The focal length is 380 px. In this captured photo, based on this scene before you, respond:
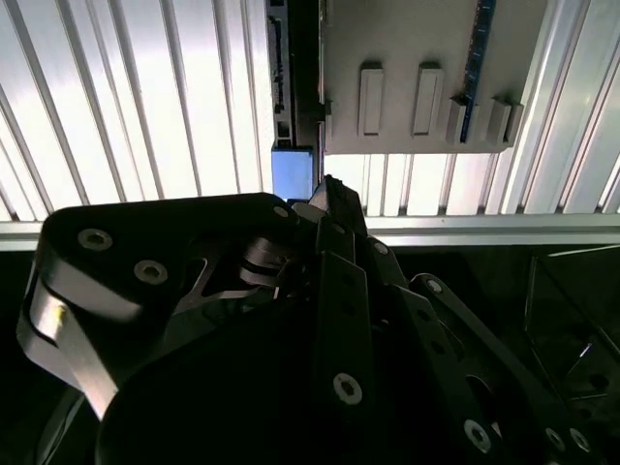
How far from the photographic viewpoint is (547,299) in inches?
50.16

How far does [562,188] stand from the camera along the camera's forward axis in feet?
1.206

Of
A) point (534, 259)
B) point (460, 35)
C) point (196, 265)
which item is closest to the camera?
point (196, 265)

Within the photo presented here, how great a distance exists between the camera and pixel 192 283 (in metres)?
0.097

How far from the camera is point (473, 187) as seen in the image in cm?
36.8

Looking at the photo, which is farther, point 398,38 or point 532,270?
point 532,270

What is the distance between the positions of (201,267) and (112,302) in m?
0.032

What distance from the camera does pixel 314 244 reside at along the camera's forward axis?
0.386 ft

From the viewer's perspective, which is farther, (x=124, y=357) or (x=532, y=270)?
(x=532, y=270)

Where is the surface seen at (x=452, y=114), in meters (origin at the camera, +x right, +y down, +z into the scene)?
(0.119, -0.095, 0.315)

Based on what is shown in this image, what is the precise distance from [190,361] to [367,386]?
31 millimetres

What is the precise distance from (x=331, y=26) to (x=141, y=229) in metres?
0.263

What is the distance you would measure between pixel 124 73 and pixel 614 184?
456mm

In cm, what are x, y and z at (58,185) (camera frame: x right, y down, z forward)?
(-24.5, -4.4, 37.2)

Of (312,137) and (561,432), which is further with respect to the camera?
(312,137)

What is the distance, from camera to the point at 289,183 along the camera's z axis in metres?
0.197

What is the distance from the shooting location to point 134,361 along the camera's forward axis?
7.1cm

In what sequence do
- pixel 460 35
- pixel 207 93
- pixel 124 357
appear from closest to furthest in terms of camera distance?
1. pixel 124 357
2. pixel 460 35
3. pixel 207 93

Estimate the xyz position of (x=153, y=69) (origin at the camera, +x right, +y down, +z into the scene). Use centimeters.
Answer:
(-12.8, -13.3, 31.4)

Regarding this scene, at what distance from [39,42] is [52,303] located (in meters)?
0.326

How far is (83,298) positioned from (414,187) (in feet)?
1.100

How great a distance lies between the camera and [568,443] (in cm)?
7.9

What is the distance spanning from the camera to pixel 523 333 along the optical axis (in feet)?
4.379
